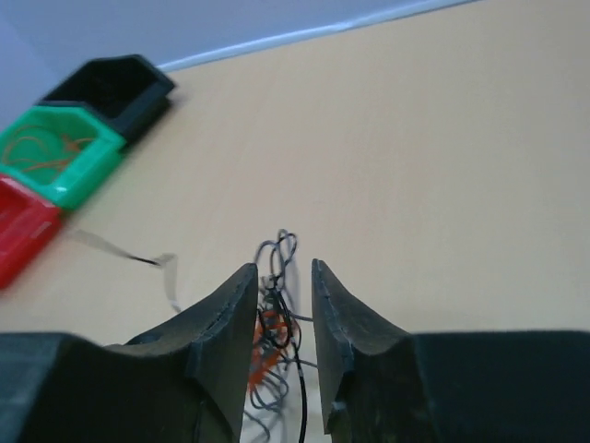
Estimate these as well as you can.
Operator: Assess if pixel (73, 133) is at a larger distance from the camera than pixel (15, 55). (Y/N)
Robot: N
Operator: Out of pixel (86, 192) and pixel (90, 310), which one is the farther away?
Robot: pixel (86, 192)
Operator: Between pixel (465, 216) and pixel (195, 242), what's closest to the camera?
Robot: pixel (465, 216)
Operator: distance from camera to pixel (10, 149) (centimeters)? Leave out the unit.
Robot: 52.1
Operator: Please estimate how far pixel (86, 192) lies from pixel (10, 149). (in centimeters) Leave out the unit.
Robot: 16.2
